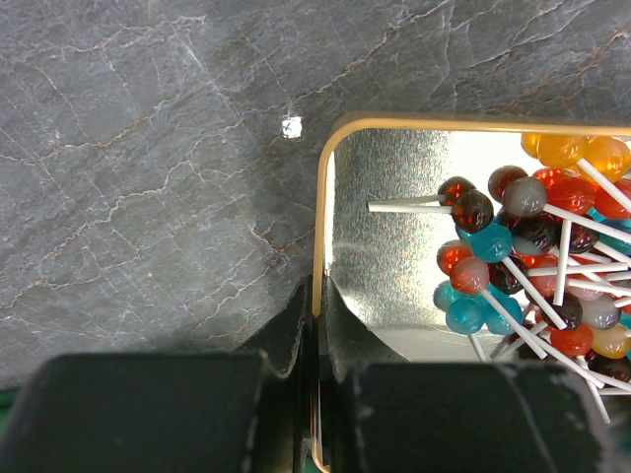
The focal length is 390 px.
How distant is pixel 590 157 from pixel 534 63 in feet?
0.114

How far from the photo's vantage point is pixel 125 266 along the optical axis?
0.161 meters

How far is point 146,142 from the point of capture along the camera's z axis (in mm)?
140

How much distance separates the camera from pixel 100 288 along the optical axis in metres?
0.166

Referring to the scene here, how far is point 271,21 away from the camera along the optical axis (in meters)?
0.123

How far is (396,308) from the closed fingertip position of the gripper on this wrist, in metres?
0.037

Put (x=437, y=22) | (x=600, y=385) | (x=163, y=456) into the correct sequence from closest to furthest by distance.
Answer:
(x=163, y=456) → (x=437, y=22) → (x=600, y=385)

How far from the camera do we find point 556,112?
0.421ft

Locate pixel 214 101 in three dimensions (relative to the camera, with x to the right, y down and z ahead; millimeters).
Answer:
(-37, -47, 133)

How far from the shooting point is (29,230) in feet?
0.514

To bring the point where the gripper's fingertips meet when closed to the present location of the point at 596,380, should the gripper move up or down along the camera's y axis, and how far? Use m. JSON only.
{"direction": "down", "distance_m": 0.035}

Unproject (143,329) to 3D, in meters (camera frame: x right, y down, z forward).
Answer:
(-0.080, 0.041, 0.173)

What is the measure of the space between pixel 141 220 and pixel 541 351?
0.161 m

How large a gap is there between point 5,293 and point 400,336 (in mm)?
175

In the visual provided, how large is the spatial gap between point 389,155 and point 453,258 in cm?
4.5

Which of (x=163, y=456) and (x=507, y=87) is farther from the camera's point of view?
(x=507, y=87)

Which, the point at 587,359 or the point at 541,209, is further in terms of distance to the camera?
the point at 587,359

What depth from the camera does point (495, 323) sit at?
0.478 feet

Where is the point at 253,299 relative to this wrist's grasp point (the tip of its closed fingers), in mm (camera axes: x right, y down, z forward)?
(-27, 7, 14)

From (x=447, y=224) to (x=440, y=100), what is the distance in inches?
1.79

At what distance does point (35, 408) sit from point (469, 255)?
0.136 meters

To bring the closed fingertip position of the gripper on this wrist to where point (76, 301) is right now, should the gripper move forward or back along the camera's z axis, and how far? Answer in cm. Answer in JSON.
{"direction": "forward", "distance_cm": 2.0}

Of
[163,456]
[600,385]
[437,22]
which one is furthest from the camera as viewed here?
[600,385]

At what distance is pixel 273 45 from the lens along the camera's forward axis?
126 mm

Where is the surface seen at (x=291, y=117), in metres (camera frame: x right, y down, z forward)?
(-0.010, -0.042, 0.134)

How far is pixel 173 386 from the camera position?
0.106 ft
